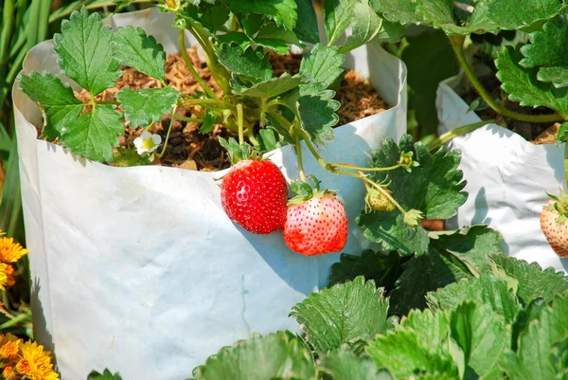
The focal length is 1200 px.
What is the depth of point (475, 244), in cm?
67.6
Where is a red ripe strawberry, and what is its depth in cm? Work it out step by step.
Pixel: (255, 195)
Edges: (241, 161), (270, 232)
Apparent span = sqrt((270 - 241)**2 + (232 - 161)**2) = 77 px
Actual span ~ 3.8 cm
Distance = focal length * actual span / apparent span = 1200 * 3.8 / 77 = 59.2 cm
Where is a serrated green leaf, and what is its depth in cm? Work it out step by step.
Pixel: (414, 193)
Edges: (385, 249), (442, 147)
Apparent span = sqrt((442 - 385)**2 + (249 - 147)**2) = 117 px
Actual span ~ 6.4 cm
Distance = focal length * actual span / apparent span = 1200 * 6.4 / 117 = 65.6 cm
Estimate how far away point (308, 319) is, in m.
0.625
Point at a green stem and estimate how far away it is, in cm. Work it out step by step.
Pixel: (488, 96)
Edges: (448, 37), (546, 122)
Apparent span = sqrt((546 - 448)**2 + (122 - 37)**2) = 130 px
Actual span ~ 7.5 cm
Distance = focal length * actual span / apparent span = 1200 * 7.5 / 130 = 69.2 cm
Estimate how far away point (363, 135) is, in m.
0.643
